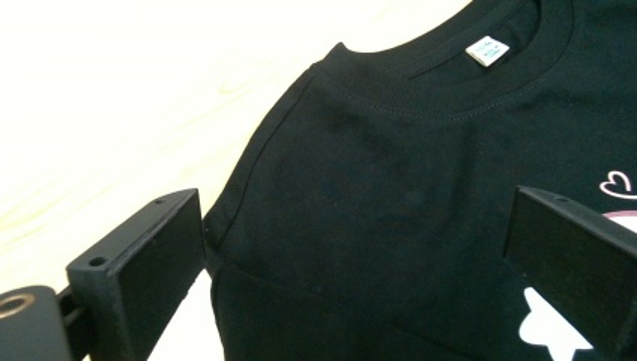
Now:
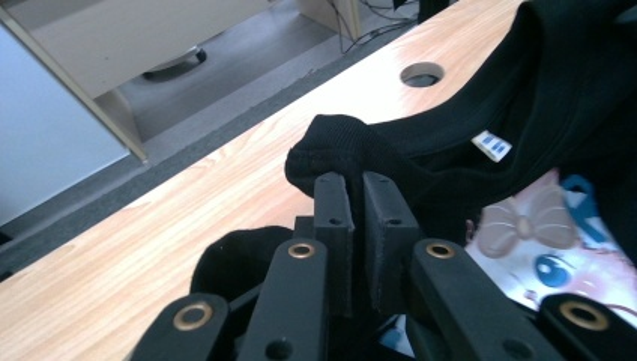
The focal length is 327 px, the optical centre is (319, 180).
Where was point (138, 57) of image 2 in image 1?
out of view
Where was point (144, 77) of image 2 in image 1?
out of view
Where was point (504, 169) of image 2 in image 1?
moved
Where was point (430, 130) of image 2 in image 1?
moved
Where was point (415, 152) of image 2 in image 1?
moved
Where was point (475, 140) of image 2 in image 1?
moved
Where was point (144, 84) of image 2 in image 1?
out of view
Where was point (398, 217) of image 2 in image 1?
on the gripper
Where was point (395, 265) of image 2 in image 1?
on the gripper
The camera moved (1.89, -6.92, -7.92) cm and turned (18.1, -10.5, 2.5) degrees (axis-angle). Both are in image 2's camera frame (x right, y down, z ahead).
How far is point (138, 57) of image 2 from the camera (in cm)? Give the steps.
Same point in image 1: out of view, so can't triangulate
Estimated depth ≈ 120.4 cm
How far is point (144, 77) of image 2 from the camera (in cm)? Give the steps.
Same point in image 1: out of view, so can't triangulate
Estimated depth ≈ 189.3 cm
